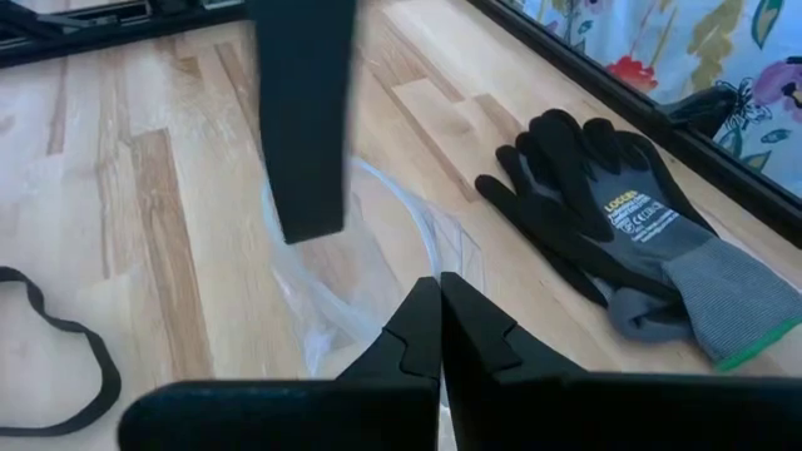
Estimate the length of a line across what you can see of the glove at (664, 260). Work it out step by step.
Physical span ≈ 20.9 cm
Edge pixels: (529, 133), (758, 350)
Apparent span = √((758 − 529)² + (350 − 133)²) = 315 px
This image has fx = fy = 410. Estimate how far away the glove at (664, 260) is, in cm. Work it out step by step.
Distance from the camera = focal length × physical span ÷ apparent span = 410 × 20.9 ÷ 315 = 27.2 cm
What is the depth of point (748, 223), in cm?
31.4
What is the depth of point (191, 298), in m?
0.275
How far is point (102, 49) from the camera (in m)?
0.481
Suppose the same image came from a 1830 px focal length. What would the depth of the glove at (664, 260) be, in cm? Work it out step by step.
Distance from the camera = focal length × physical span ÷ apparent span = 1830 × 20.9 ÷ 315 = 121.4 cm
